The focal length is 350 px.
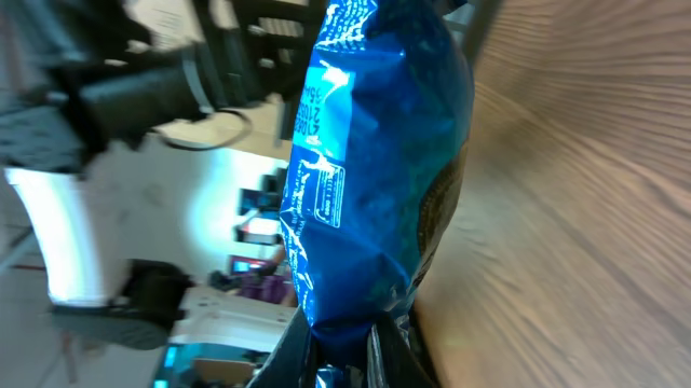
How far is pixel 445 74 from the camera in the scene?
77mm

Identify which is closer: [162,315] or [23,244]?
[162,315]

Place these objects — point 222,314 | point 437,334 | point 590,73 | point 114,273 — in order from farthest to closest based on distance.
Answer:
1. point 437,334
2. point 222,314
3. point 114,273
4. point 590,73

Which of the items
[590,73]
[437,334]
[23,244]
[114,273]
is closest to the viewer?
[590,73]

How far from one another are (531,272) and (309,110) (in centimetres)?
35.6

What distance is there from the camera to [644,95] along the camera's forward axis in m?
0.27

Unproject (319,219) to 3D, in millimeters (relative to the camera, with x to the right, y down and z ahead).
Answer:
(-5, 6, 78)

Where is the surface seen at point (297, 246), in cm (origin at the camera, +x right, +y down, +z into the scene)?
(-1.0, 1.2, 8.0)

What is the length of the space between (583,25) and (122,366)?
5130 mm

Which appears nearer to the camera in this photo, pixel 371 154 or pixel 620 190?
pixel 371 154

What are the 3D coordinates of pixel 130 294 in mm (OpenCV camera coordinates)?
(-250, 121, 409)

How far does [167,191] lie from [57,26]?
12.686ft

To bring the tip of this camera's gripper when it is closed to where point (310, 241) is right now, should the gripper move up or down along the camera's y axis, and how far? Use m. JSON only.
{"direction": "up", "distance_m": 0.024}

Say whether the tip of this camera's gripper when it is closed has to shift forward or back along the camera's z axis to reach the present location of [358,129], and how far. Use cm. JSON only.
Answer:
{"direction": "back", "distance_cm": 2.1}

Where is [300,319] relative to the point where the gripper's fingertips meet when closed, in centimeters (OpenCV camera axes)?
(-0.9, -0.6, -1.4)

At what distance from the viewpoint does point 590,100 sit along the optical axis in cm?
32.3

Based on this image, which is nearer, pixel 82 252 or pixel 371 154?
pixel 371 154

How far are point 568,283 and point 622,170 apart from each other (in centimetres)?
10.7

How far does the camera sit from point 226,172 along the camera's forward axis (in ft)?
11.81

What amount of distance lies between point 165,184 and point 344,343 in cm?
406.8

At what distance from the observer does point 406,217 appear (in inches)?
3.13

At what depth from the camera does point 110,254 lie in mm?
370

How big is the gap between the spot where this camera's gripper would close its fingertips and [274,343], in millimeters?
404

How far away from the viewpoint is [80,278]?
14.31 inches

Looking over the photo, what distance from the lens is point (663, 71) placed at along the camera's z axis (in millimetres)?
264

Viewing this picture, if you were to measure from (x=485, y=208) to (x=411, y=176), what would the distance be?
0.41 m

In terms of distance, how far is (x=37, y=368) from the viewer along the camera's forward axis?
3.50 m
